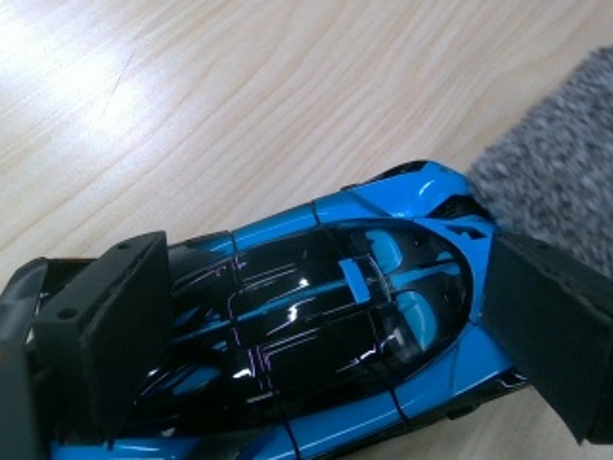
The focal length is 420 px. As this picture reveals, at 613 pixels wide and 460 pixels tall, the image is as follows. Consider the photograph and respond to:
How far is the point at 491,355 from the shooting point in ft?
0.33

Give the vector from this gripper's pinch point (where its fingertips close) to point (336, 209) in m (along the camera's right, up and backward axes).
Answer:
(0.004, 0.013, -0.006)

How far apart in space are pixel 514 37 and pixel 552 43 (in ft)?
0.05

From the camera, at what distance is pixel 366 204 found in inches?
4.76

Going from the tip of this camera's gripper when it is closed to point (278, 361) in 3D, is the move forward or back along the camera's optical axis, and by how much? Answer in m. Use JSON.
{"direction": "back", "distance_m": 0.021}

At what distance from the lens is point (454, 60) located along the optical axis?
187 millimetres

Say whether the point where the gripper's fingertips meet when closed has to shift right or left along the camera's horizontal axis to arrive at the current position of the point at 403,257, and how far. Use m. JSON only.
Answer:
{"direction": "right", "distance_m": 0.021}

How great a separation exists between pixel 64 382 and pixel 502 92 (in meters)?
0.18

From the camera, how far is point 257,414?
91 mm

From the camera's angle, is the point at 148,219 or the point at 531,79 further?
the point at 531,79

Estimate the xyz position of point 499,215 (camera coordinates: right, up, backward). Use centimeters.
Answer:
(5.5, 0.4, -12.2)

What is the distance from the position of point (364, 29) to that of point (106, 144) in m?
0.13

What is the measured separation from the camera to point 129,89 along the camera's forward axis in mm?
186

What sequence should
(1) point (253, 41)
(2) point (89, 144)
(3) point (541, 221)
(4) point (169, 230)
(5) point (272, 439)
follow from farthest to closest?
1. (1) point (253, 41)
2. (2) point (89, 144)
3. (4) point (169, 230)
4. (3) point (541, 221)
5. (5) point (272, 439)

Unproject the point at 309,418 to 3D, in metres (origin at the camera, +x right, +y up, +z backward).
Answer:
(0.001, -0.042, -0.093)

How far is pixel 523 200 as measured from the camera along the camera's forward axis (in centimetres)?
12.4

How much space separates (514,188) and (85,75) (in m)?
0.19

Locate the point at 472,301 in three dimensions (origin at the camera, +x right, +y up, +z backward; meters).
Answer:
(0.042, -0.018, -0.106)

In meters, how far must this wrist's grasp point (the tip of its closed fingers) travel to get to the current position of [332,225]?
0.01

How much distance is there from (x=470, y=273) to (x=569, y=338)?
0.04 metres

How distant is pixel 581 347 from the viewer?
0.07m

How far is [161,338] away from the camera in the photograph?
0.08 meters

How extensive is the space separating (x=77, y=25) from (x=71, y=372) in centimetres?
21.8

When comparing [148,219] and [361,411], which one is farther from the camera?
[148,219]

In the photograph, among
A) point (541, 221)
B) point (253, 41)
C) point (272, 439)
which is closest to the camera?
point (272, 439)

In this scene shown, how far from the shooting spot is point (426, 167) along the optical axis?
0.412 ft

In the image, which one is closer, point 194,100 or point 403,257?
point 403,257
